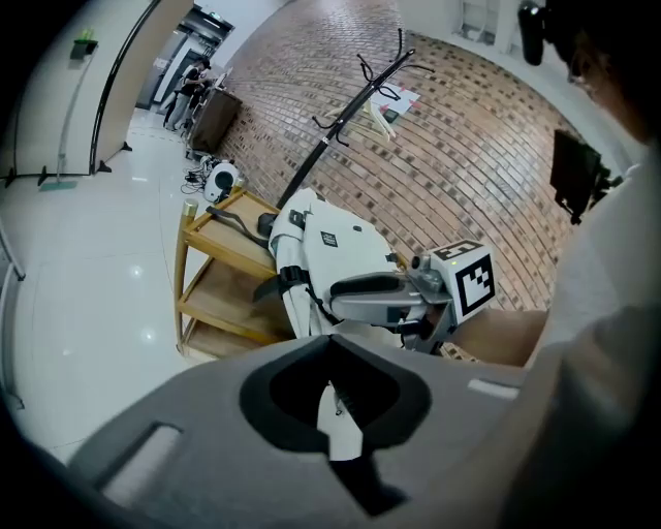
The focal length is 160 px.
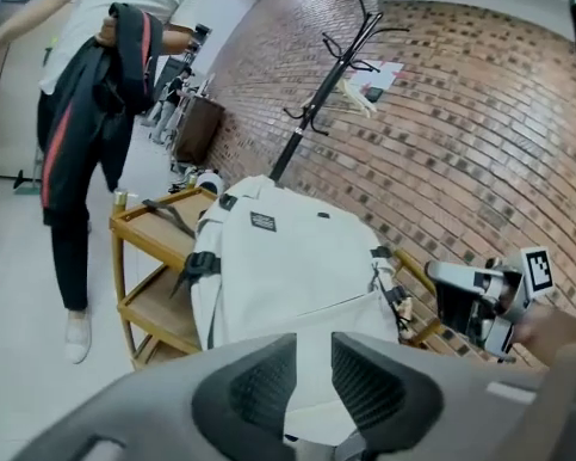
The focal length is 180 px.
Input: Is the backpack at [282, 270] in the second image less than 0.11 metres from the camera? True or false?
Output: false
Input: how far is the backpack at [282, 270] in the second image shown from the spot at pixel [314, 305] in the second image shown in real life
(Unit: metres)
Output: That's roughly 0.061 metres.
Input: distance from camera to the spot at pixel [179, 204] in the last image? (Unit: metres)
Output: 0.396 metres or so.
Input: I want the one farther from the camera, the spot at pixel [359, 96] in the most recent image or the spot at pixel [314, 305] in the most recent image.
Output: That would be the spot at pixel [359, 96] in the most recent image.
